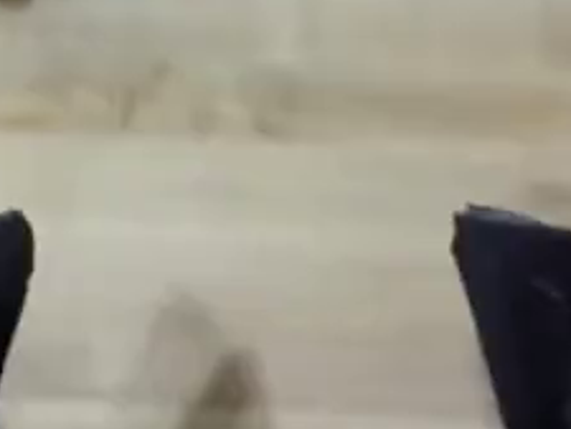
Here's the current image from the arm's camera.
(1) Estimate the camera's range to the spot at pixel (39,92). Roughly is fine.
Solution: About 19 in from the camera.
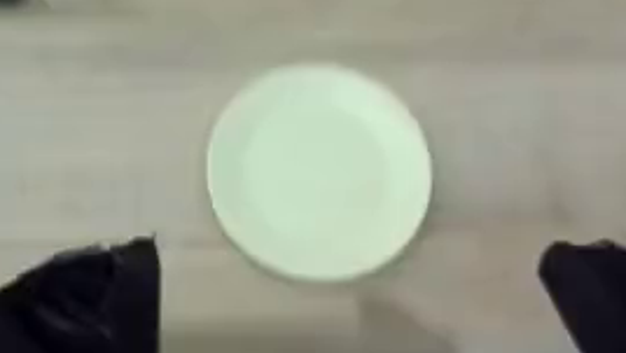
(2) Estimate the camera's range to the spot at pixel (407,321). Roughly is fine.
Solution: About 17 in from the camera.
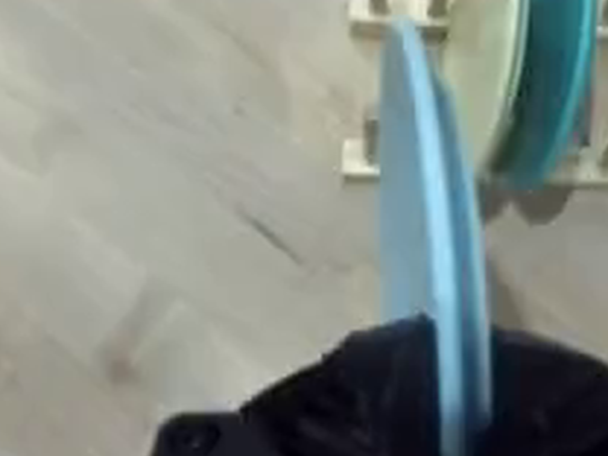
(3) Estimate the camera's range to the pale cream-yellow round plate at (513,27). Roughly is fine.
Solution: About 15 in from the camera.
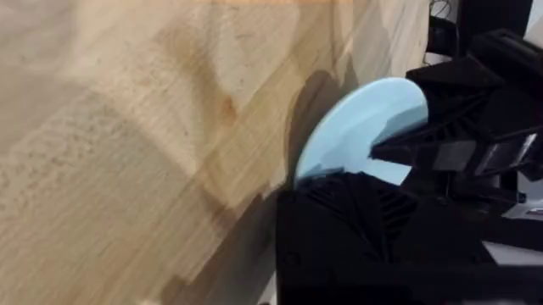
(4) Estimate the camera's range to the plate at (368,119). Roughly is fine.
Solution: About 7 in from the camera.
